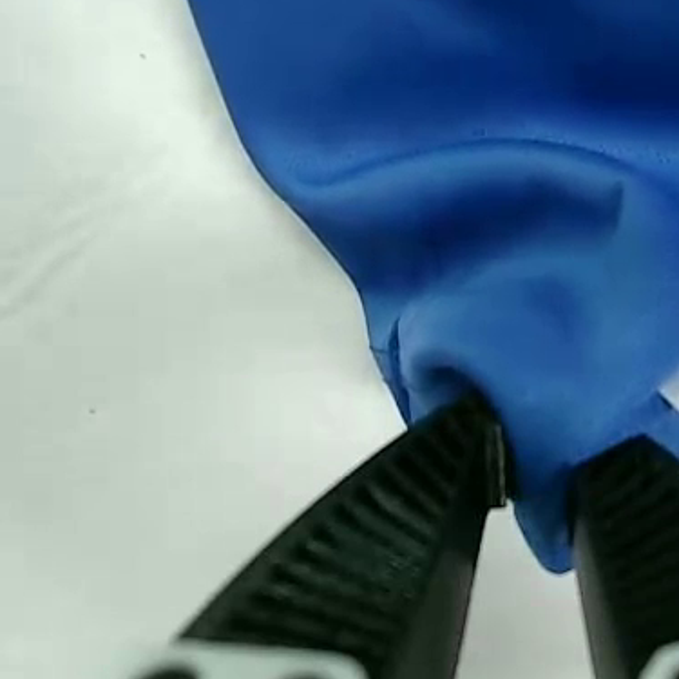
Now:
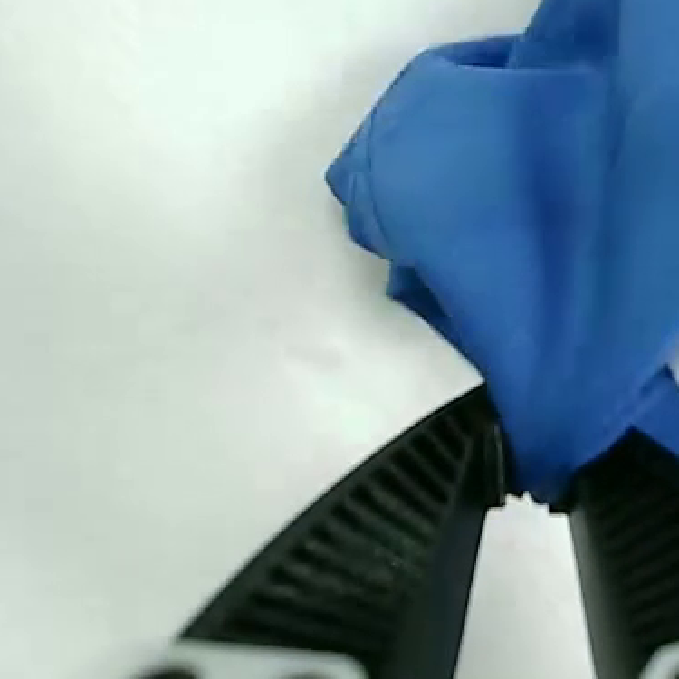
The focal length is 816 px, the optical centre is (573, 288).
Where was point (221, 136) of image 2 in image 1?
out of view
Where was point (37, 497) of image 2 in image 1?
out of view
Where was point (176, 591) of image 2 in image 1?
[33, 239]
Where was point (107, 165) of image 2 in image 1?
out of view
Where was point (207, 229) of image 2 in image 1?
out of view
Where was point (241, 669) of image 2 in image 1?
on the gripper
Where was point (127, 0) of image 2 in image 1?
out of view
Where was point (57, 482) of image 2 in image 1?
out of view
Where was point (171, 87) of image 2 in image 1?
out of view
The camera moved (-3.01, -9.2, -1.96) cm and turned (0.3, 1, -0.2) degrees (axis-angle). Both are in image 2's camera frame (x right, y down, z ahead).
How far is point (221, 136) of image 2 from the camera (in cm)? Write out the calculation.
Same point in image 1: out of view, so can't triangulate
Estimated depth ≈ 17.1 cm
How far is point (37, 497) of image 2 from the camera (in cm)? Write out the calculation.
Same point in image 1: out of view, so can't triangulate
Estimated depth ≈ 20.9 cm
